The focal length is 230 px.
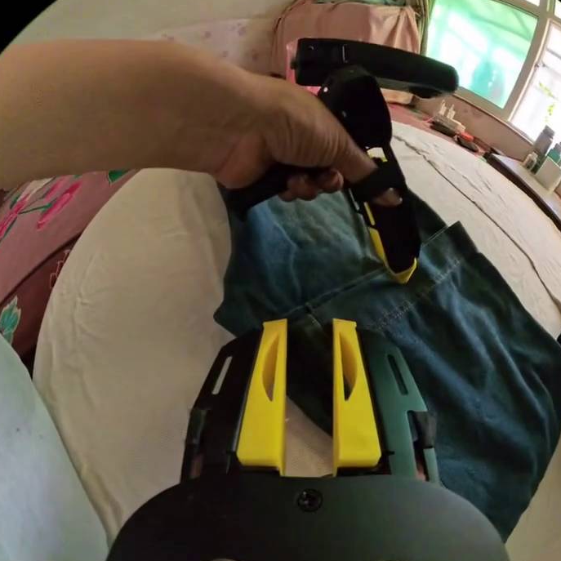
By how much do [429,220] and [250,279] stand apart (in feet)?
0.923

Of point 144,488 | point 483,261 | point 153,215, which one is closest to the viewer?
point 144,488

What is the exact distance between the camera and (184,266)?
26.8cm

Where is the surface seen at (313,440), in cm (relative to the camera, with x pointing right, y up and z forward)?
(2.7, -13.3, 16.0)

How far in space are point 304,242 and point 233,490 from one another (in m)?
0.245

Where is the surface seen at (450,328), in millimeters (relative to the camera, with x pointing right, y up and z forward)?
(178, -44, 195)

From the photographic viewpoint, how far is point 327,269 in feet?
0.791

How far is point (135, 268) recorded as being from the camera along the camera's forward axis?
0.893 feet

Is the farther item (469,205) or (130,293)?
(469,205)

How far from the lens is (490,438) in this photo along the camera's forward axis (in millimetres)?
120

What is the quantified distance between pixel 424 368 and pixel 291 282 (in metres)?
0.152

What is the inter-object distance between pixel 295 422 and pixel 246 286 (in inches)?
4.98

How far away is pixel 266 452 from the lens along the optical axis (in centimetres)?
5.3

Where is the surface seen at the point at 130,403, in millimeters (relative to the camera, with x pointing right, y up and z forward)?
(-152, -112, 177)

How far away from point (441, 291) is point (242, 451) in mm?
257

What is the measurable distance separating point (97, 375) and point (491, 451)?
41.6 cm

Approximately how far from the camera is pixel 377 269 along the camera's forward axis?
24.3 centimetres

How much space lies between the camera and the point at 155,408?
17.6 cm

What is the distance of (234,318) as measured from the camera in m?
0.193

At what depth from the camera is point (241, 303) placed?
0.196m

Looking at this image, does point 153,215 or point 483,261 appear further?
point 153,215

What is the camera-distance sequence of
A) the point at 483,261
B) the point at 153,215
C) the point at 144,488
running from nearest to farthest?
the point at 144,488 < the point at 483,261 < the point at 153,215
